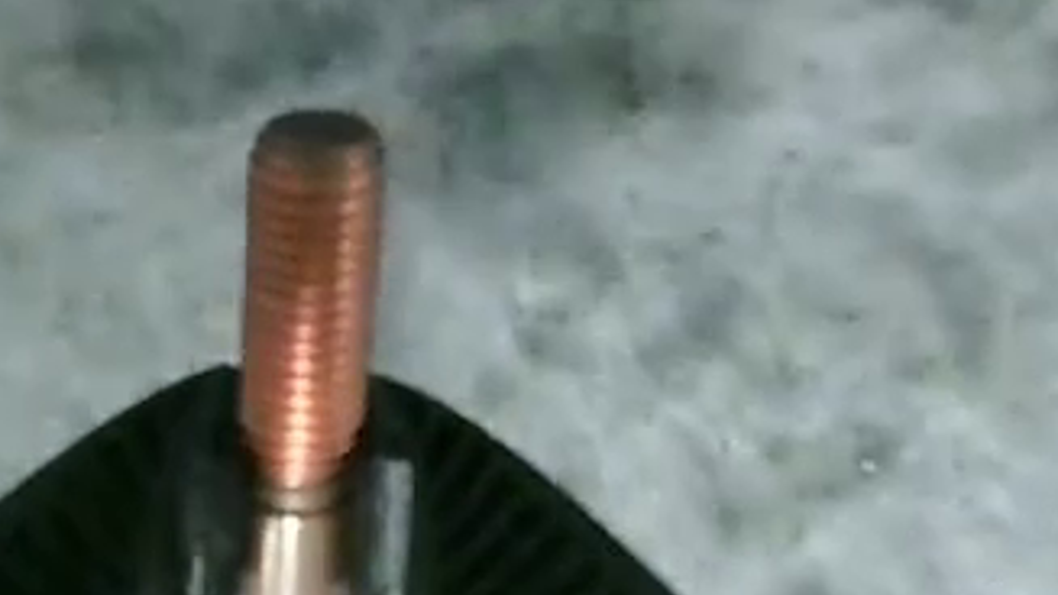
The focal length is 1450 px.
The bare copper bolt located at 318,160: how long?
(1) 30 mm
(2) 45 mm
1

